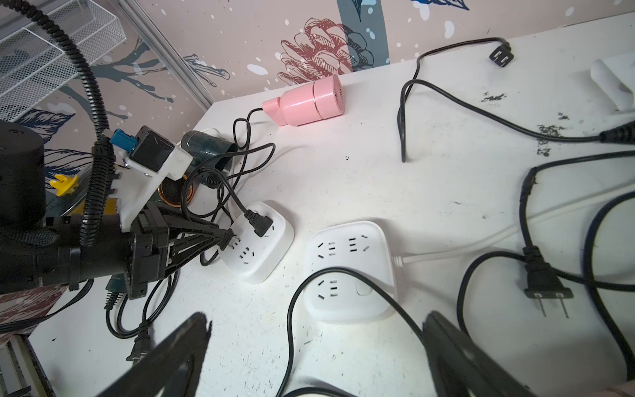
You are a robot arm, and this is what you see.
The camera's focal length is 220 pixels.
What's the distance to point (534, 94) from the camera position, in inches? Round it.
12in
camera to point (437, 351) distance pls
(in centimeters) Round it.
9cm
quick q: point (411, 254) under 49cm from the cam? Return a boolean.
true
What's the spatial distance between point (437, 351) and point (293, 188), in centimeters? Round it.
32cm
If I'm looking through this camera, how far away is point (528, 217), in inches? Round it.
9in
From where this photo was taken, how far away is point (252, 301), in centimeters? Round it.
30cm
